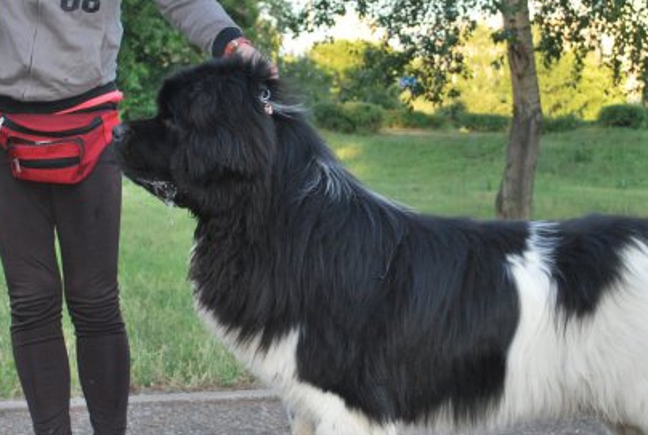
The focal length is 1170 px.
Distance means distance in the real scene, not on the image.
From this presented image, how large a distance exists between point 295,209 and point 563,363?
112 centimetres

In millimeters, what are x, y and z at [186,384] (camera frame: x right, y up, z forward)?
(-828, -1007, 7048)

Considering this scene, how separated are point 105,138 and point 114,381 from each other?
1034mm

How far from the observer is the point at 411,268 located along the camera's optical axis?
4.32 metres

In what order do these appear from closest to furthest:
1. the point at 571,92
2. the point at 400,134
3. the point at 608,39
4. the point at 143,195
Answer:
the point at 608,39 < the point at 143,195 < the point at 400,134 < the point at 571,92

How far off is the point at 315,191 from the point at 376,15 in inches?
520

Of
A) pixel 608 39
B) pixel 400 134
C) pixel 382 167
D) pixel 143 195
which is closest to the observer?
pixel 608 39

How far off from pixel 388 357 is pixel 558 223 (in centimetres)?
86

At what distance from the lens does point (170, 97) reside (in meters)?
4.11

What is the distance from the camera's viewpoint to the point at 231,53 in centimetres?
421

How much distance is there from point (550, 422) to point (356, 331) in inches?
101

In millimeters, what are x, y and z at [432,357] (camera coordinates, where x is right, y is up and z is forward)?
(396, -511, 4298)

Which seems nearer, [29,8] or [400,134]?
[29,8]

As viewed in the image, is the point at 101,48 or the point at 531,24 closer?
the point at 101,48

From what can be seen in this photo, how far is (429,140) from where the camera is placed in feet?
128

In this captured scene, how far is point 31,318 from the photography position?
475 cm

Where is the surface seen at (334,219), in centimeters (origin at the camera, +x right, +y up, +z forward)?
(4, -1, 427)

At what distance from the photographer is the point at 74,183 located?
4.65 meters

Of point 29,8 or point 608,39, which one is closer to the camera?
point 29,8

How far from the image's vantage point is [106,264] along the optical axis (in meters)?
4.78

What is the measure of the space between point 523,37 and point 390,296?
13.9 m

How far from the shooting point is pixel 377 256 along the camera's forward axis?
4.30 meters

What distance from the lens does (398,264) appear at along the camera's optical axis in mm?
4328
